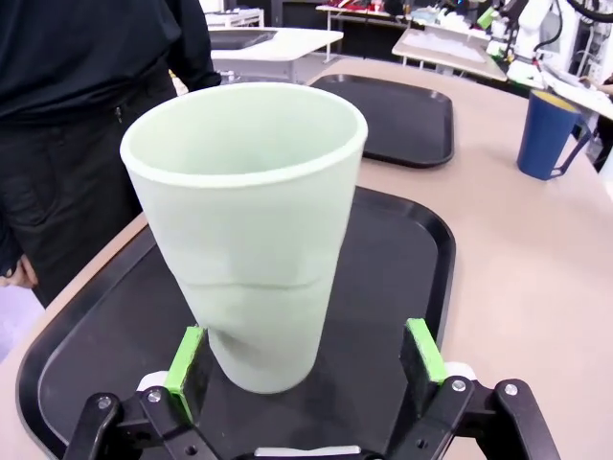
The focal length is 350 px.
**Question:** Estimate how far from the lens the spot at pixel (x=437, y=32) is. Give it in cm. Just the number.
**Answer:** 306.8

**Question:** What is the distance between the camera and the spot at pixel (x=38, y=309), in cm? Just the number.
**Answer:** 123.2

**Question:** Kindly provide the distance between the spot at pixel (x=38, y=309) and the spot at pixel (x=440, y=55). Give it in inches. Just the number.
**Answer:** 93.1

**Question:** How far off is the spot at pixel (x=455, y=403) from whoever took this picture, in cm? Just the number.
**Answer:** 8.4

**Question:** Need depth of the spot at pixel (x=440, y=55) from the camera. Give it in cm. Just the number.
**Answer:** 157.9

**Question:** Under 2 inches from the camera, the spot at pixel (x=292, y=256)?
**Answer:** nope

